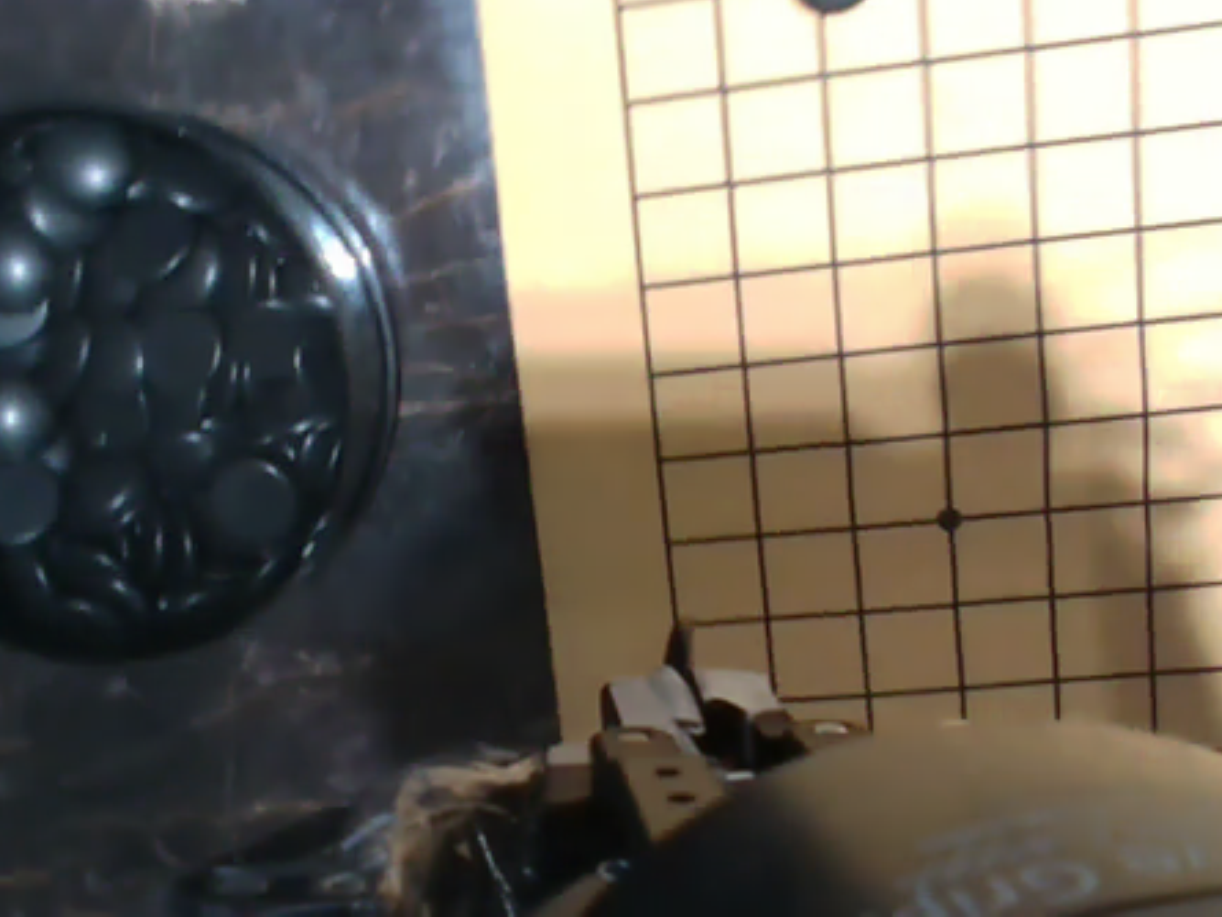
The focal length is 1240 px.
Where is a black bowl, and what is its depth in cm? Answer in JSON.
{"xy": [108, 341], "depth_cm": 29.2}
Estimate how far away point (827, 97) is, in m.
0.303
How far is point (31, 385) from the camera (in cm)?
29.6
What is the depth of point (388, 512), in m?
0.335
